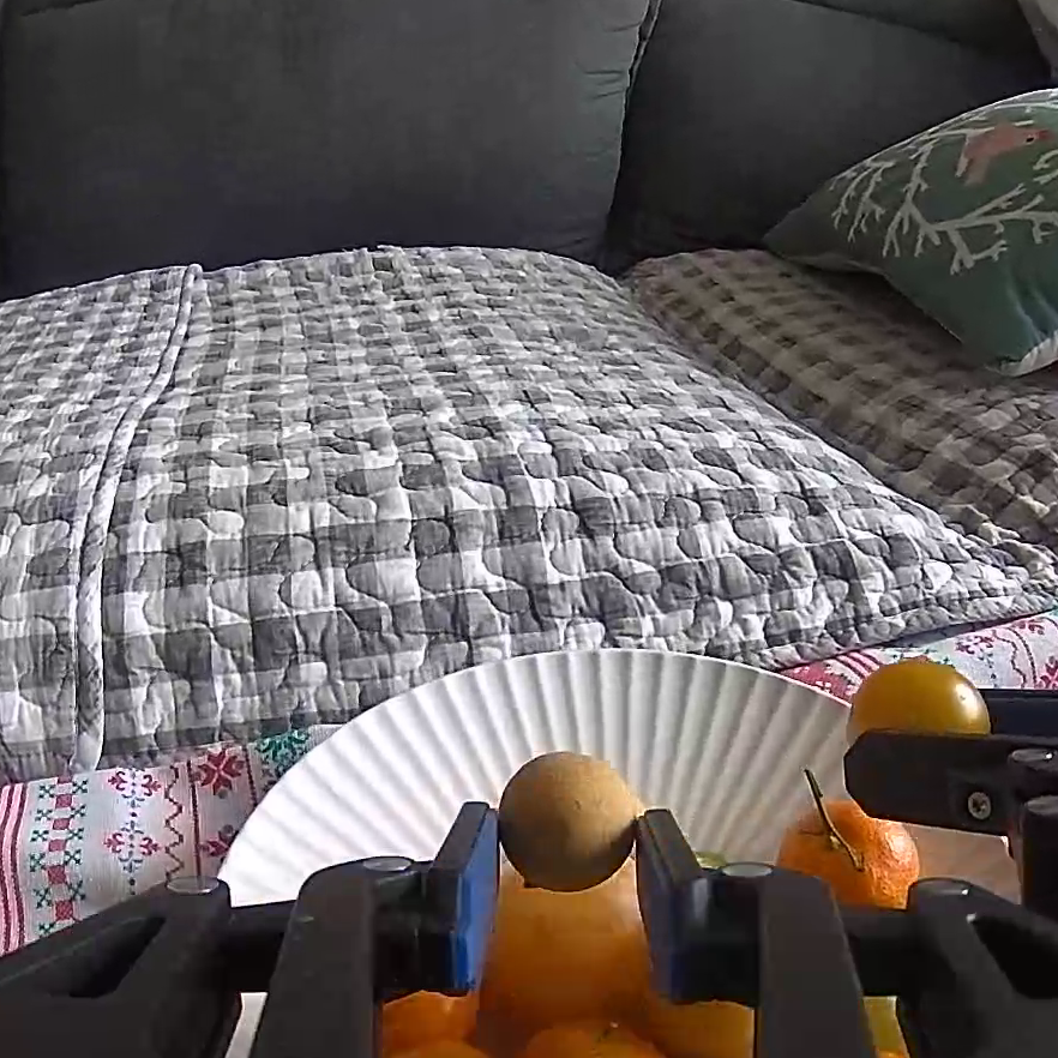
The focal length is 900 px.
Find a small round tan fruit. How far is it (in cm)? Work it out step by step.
Pixel: (569, 819)
Edges: (550, 891), (584, 755)
Span in pixels = √((584 - 550)² + (891 - 755)²) = 140 px
True span ≈ 2.4 cm
Depth = focal length × true span / span in pixels = 900 × 2.4 / 140 = 15.4 cm
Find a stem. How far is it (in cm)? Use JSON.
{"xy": [851, 852], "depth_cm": 21.2}
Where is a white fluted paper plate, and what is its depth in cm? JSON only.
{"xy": [591, 711], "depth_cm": 28.1}
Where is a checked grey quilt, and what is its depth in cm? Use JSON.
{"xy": [350, 472], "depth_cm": 34.7}
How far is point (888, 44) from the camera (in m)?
0.740
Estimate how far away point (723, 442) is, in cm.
39.5
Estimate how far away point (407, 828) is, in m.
0.247
